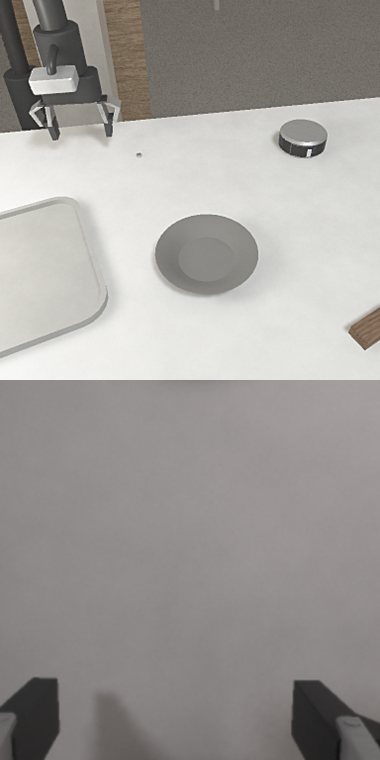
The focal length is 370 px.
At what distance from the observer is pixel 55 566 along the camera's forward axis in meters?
0.168

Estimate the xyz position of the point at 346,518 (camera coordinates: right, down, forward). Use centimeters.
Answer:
(6.9, -2.3, 16.9)

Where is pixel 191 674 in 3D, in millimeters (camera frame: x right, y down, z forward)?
(1, 50, 177)

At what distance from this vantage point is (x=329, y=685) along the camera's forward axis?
0.180m

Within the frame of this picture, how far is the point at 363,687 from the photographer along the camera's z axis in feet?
0.592

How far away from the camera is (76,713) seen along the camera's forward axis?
0.178 meters

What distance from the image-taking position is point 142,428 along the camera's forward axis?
16.1 centimetres

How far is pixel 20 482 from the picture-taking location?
16.2 cm

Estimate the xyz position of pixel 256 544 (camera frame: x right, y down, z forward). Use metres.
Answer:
(0.030, -0.011, 0.169)

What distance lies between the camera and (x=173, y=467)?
0.163 metres

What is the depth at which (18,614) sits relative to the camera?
0.170m

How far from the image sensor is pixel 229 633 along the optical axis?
17.5 cm
